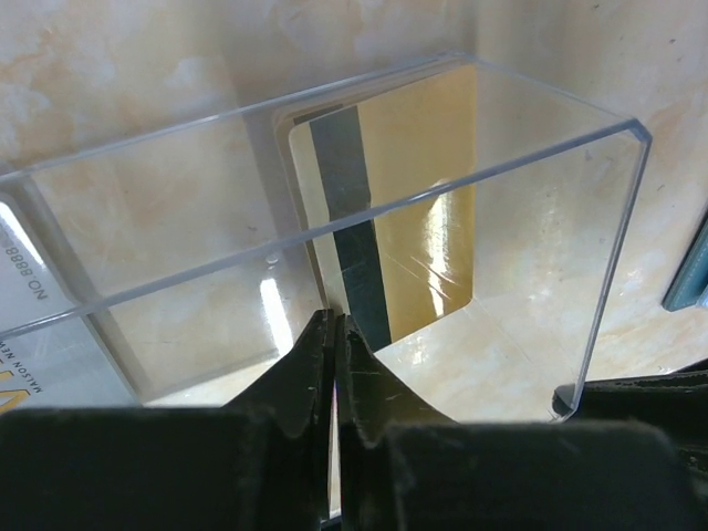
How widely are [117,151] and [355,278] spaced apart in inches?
2.93

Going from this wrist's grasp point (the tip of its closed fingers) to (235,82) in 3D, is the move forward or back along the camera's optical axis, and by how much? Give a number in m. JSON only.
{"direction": "back", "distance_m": 0.033}

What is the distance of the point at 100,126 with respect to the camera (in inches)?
4.36

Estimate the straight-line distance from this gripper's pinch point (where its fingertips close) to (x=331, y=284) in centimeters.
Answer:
1.4

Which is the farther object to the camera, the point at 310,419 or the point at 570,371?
the point at 570,371

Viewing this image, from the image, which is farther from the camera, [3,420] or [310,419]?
[310,419]

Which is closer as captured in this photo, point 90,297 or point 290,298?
point 90,297

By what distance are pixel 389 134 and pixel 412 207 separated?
0.023 m

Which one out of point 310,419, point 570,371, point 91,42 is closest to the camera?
point 310,419

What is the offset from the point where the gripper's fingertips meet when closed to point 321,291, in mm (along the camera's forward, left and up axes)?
(0, 4, 11)

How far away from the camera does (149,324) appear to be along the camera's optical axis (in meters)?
0.148

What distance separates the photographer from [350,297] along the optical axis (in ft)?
0.493

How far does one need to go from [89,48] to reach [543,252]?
16.8cm

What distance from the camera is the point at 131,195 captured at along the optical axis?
123 millimetres

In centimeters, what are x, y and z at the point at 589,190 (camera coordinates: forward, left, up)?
(18.2, -8.8, 2.8)

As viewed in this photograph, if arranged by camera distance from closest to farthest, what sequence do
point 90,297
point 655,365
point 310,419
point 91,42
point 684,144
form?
point 310,419 → point 91,42 → point 90,297 → point 684,144 → point 655,365

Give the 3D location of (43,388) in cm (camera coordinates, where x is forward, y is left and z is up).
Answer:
(14.7, 9.9, -3.9)

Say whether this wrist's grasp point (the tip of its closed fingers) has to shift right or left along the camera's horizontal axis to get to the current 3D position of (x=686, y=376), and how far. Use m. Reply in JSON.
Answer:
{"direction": "right", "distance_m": 0.091}

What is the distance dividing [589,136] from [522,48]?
0.046 m

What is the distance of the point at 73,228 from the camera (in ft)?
0.401

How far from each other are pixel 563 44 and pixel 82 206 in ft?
0.469

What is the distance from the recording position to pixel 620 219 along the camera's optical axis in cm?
19.6

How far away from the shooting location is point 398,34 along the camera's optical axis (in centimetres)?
12.4

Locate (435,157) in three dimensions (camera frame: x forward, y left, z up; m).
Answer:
(0.140, -0.023, 0.031)

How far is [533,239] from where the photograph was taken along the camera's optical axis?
0.187m

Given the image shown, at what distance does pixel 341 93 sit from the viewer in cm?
12.6

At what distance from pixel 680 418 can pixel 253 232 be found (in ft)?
0.406
